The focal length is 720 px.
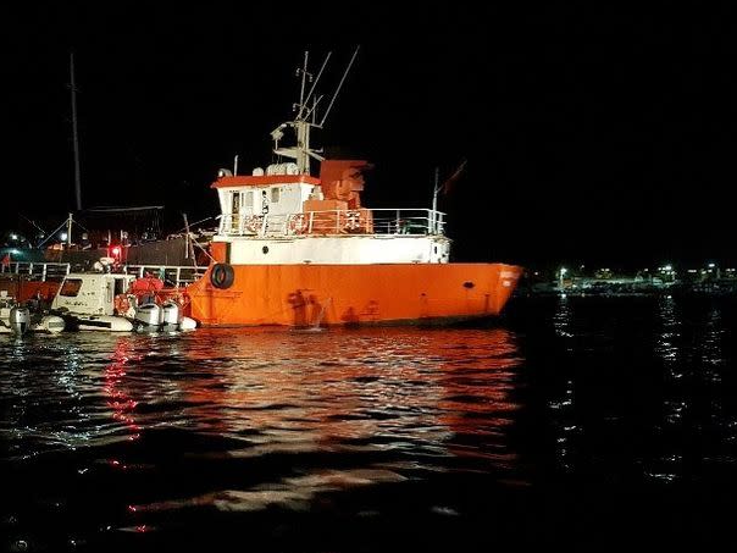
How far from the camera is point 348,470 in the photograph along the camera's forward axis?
20.4 ft

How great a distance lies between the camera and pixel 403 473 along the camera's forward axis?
6.20 m

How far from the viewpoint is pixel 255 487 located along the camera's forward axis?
566cm

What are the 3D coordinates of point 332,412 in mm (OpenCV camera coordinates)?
(-445, 1672, 8864)

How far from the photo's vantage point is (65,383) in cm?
1120

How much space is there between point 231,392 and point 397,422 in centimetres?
309

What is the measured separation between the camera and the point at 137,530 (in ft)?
15.6

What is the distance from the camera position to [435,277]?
2241 cm

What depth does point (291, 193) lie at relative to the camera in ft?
81.3

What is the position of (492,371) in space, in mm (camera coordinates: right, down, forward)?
(2222, 1709, 13003)

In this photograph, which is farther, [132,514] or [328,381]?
[328,381]

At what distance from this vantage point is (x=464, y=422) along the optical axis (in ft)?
27.4

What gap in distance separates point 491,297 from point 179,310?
1005 cm

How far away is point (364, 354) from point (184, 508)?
1017cm

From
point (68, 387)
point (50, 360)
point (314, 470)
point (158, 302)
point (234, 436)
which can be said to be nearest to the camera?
point (314, 470)

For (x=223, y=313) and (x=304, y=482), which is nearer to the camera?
(x=304, y=482)

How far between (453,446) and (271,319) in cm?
1605

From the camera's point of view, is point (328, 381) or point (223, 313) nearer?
point (328, 381)

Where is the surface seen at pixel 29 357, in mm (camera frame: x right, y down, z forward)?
(-7158, 1705, 14934)

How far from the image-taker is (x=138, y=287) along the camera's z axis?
23.0 metres

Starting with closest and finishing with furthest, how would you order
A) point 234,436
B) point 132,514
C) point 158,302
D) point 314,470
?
point 132,514
point 314,470
point 234,436
point 158,302

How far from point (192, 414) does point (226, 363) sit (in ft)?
16.5

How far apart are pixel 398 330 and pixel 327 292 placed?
8.06ft
